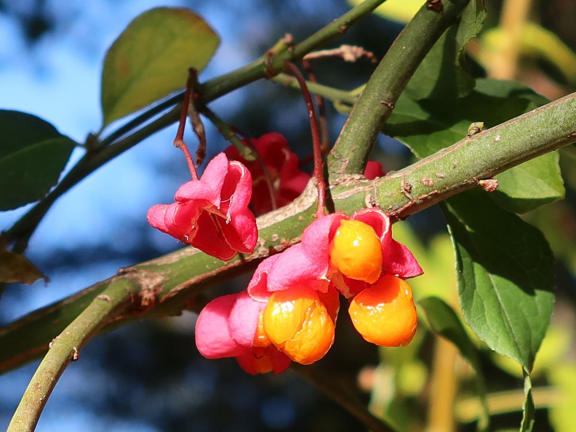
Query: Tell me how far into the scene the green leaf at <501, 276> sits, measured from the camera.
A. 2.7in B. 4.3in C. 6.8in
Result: B.
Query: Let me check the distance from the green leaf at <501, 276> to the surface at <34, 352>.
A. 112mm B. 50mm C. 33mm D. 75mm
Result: B.
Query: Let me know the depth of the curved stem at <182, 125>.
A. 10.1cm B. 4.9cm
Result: A.
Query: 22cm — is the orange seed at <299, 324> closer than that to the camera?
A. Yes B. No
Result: A.
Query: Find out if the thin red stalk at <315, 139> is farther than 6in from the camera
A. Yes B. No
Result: B.
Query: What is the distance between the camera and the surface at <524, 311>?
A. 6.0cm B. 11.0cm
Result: B.
